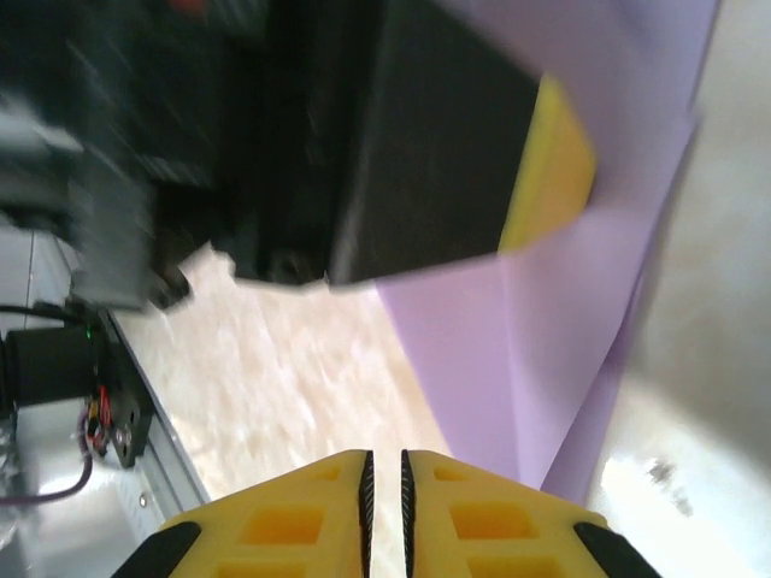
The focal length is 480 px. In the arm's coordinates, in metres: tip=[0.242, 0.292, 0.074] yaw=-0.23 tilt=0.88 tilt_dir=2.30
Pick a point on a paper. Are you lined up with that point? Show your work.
Paper: pixel (510, 336)
Spot straight below the gripper: (536, 416)
Gap right in the picture ~ -0.008 m
Gap up in the picture ~ 0.023 m
Picture right, in the arm's axes = (cos(yaw), sin(yaw)) = (cos(-0.23), sin(-0.23)) = (0.974, -0.228)
Picture up, in the arm's axes = (-sin(yaw), cos(yaw)) = (0.228, 0.974)
Move = gap right * picture right + gap up * picture up = -0.008 * (0.974, -0.228) + 0.023 * (0.228, 0.974) = (-0.003, 0.024) m
Target = tip + move = (0.242, 0.292) + (-0.003, 0.024) = (0.239, 0.316) m
Length of the move = sqrt((-0.003)**2 + 0.024**2) = 0.024 m
Lined up (within 0.02 m)? 0.024 >= 0.02, so no
